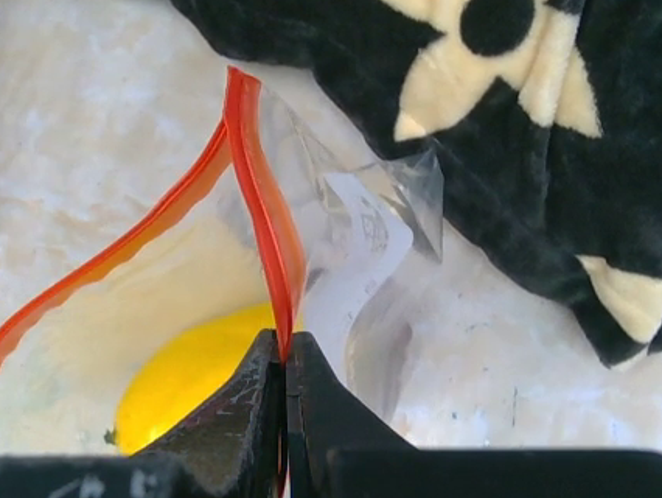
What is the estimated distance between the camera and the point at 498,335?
0.40m

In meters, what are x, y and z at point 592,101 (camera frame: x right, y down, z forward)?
(0.116, -0.065, 0.276)

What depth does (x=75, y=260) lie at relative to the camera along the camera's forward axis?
0.38m

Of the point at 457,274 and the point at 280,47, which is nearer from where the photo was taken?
the point at 280,47

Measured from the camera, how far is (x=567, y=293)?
14.20 inches

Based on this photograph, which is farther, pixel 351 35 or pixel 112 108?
pixel 112 108

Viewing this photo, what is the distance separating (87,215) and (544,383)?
0.31 meters

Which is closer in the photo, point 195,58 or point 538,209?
point 538,209

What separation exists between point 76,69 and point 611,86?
323 millimetres

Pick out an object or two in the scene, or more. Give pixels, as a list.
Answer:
- yellow fruit (187, 375)

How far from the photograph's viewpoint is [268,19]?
0.34 metres

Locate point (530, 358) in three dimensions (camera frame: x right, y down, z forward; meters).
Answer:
(0.127, 0.070, 0.394)

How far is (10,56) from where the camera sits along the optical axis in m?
0.40

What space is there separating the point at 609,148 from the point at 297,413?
244 millimetres

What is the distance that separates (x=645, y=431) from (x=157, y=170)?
1.168 feet

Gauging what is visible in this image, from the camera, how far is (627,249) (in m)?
0.32

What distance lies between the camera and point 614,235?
31.3 cm

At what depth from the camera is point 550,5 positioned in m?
0.26
